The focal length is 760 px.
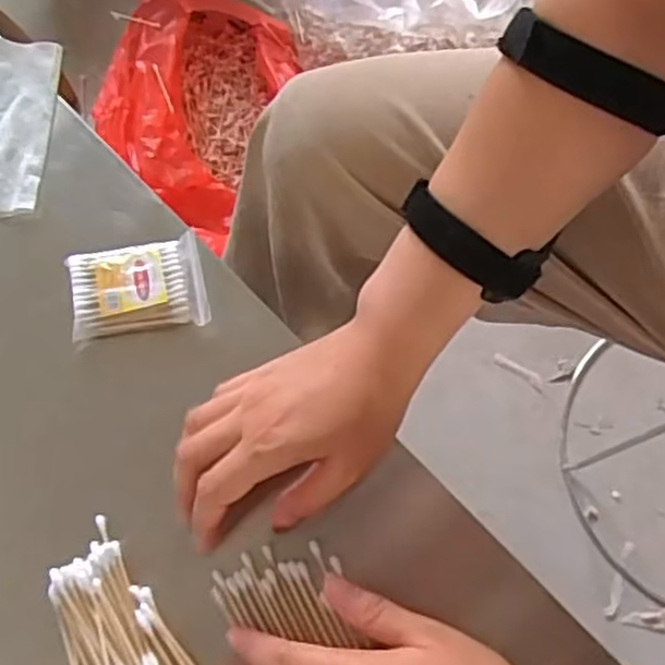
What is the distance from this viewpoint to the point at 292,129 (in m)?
0.498

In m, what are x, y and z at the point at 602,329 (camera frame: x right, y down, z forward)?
(0.173, -0.003, 0.496)

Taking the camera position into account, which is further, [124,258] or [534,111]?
[124,258]

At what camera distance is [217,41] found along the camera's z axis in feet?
3.485

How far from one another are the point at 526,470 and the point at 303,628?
533mm

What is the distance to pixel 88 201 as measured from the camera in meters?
0.530

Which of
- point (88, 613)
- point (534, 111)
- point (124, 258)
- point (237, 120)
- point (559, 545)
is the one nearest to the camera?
point (534, 111)

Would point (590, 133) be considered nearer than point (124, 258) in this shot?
Yes

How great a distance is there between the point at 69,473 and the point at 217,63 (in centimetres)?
70.1

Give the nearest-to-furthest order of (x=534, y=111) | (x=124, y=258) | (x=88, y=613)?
1. (x=534, y=111)
2. (x=88, y=613)
3. (x=124, y=258)

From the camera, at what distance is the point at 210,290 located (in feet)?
1.662

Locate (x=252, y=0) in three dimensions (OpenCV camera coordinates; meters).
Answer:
(-0.107, -0.444, 0.969)

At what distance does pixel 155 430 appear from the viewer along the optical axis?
0.503 metres

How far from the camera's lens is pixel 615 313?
47.7 centimetres

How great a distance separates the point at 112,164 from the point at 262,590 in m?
0.304

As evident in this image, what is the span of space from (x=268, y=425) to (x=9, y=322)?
21.0cm

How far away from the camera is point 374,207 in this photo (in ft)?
1.615

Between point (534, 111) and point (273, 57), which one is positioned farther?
point (273, 57)

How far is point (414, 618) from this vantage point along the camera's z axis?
1.360ft

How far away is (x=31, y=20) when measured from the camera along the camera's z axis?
1.109 metres

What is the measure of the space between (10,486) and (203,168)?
1.853 feet

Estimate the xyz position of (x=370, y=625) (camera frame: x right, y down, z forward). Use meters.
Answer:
(0.019, 0.148, 0.413)

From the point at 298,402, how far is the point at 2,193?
27.2cm
